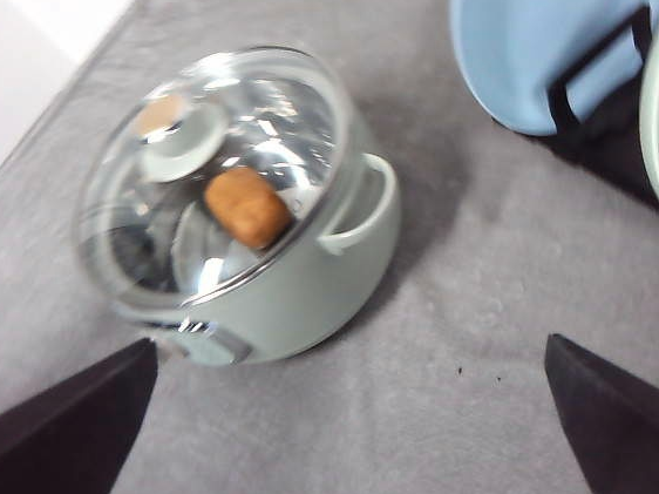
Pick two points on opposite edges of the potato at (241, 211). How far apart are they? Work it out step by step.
Real size ≈ 5.2 cm
Edges: (224, 228), (271, 185)
Apparent size = √((271 - 224)² + (228 - 185)²) = 64 px
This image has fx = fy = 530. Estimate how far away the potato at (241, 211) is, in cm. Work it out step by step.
Distance = focal length × real size / apparent size = 530 × 5.2 / 64 = 43.1 cm
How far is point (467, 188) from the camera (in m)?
0.472
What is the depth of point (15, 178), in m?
0.775
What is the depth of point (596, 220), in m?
0.413
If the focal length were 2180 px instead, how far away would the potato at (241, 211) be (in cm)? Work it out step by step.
Distance = focal length × real size / apparent size = 2180 × 5.2 / 64 = 177.1 cm
